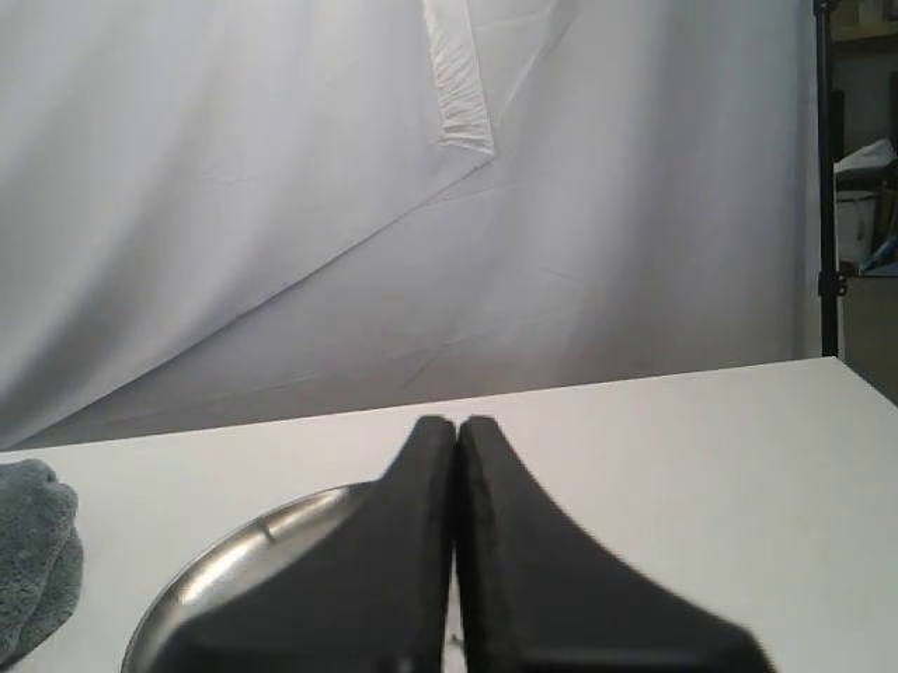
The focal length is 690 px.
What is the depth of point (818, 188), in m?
1.077
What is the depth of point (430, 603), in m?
0.062
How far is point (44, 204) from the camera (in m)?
1.120
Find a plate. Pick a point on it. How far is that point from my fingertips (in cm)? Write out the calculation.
Where the fingertips would meet: at (457, 502), depth: about 12.0 cm
Plate: at (237, 560), depth: about 49.7 cm
Ahead = object depth - fingertip depth = 49.7 - 12.0 = 37.7 cm
Right of the fingertips: about -15.2 cm
Down from the fingertips: about 14.6 cm
Total distance = sqrt(ahead^2 + right^2 + down^2) = sqrt(37.7^2 + (-15.2)^2 + 14.6^2) = 43.2 cm
